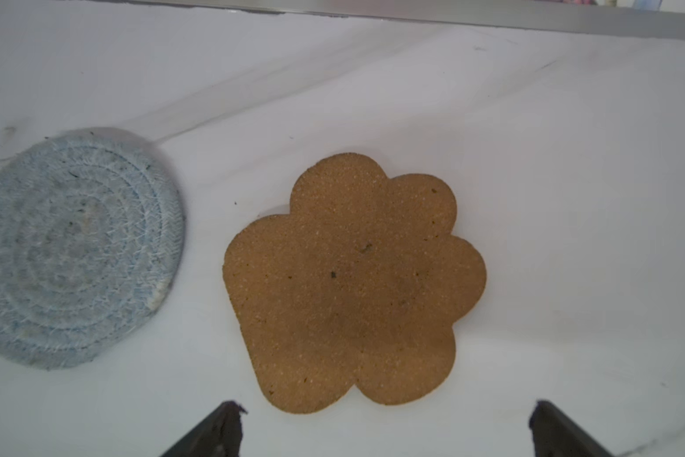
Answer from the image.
1. Work out whether, in its camera frame, the gripper shifts up or down to point straight at the grey coaster at [78, 213].
1. down
2. up
2.
2. From fingertips to the tan flower coaster at [351, 278], what's the distance?
1. 2.5 in
2. 5.4 in
1.
3. Suppose you drive the end effector forward by 5 in. Would you still come up short of the grey coaster at [78, 213]?
1. No
2. Yes
1.
4. does the gripper need to shift right to line up with the grey coaster at [78, 213]
1. No
2. Yes
1.
